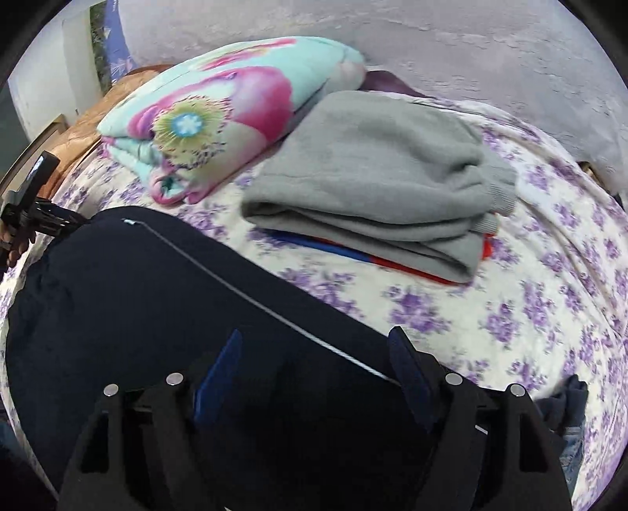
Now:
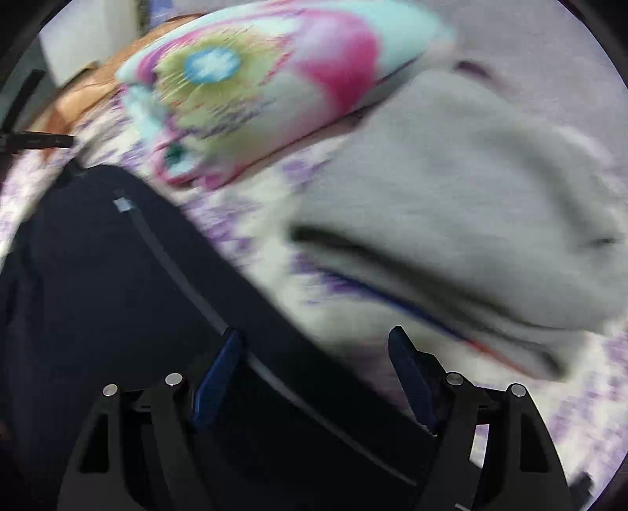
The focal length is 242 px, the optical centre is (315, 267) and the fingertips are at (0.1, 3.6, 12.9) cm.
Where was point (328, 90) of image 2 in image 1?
[260, 128]
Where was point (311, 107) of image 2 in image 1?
[251, 141]
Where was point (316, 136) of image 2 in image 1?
[258, 158]
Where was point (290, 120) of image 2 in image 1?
[239, 151]
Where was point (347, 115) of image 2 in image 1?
[276, 141]
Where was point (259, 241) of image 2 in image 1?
[230, 227]
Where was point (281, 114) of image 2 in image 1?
[233, 148]
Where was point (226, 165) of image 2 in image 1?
[203, 185]
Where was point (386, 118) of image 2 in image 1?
[297, 137]
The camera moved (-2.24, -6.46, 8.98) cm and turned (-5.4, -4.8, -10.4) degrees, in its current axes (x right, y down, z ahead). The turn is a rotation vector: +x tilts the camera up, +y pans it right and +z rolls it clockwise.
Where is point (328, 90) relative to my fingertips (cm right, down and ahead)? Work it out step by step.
In image 1: (260, 128)
Lens distortion: too large to triangulate
Depth ~ 14.3 cm
Right of the camera ~ 1.0 cm
Down from the camera ~ -13.0 cm
Offset = (right, down, depth) - fingertips = (1.0, -13.0, 14.3) - (0.1, 3.6, 12.9) = (0.9, -16.6, 1.4) cm
Is that point where the fingertips would close? no
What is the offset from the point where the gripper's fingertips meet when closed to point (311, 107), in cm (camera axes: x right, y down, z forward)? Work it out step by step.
In image 1: (251, 141)
Lens distortion: too large to triangulate
Depth ~ 14.4 cm
Right of the camera ~ -0.3 cm
Down from the camera ~ -11.3 cm
Offset = (right, down, depth) - fingertips = (-0.3, -11.3, 14.4) - (0.1, 3.6, 12.9) = (-0.4, -14.9, 1.5) cm
Is that point where the fingertips would close? no
